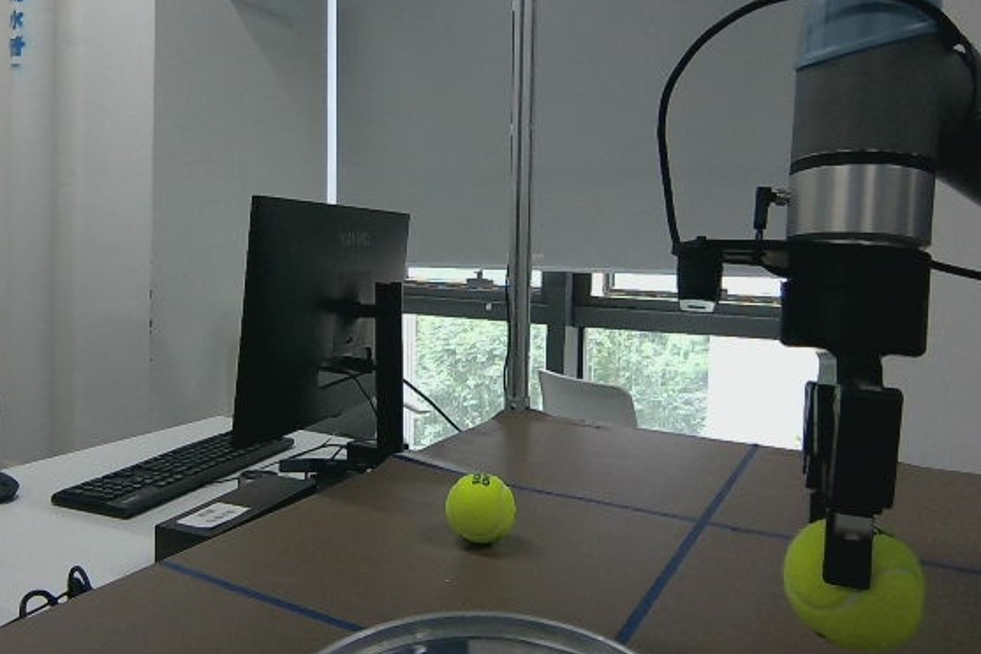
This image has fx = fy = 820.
> What gripper opening do I need for the tennis ball at x=478, y=503, in centimeters? Roughly is fine. Spell it out.
Seven centimetres
> How far back from the lens is the tennis ball at x=478, y=503, in centimeters? Roughly is fine. Spell it out.
Seventy-nine centimetres
